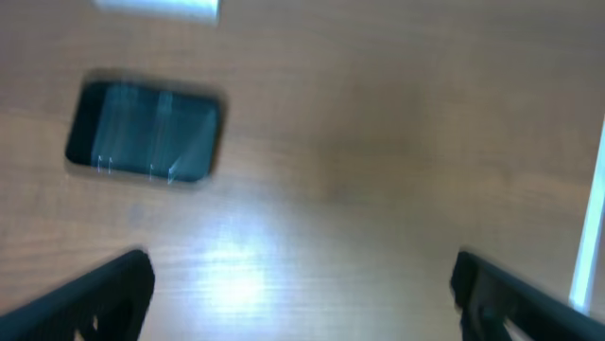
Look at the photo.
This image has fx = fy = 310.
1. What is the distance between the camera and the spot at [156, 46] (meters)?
0.466
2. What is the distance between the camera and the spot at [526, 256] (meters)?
0.471
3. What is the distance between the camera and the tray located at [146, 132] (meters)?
0.443
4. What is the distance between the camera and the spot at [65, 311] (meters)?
0.066
